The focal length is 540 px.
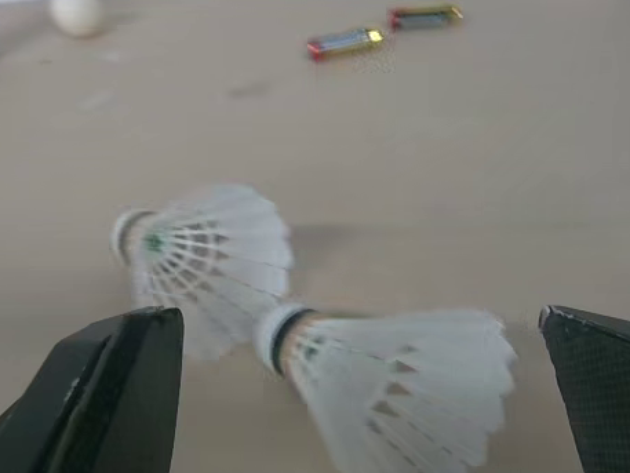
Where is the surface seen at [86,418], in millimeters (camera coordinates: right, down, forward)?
(-27, 21, 61)

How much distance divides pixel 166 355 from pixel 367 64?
12.58 inches

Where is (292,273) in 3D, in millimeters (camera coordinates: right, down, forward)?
(-9, 15, 221)

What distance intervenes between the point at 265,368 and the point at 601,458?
0.397ft

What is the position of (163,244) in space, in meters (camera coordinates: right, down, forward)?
(-0.063, 0.004, 0.223)

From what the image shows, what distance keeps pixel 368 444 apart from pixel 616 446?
7.7 cm

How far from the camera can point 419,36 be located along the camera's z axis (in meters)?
0.396

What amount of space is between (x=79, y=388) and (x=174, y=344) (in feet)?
0.104

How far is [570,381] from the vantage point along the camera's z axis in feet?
0.309

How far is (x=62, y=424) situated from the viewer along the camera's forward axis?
0.059m

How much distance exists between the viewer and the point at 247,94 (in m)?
0.363

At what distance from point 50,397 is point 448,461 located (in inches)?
4.17

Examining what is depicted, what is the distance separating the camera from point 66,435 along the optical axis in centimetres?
5.8

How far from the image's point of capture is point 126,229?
0.796ft

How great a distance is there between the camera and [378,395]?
0.505ft

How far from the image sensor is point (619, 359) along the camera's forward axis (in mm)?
79

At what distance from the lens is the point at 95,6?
51.4 centimetres
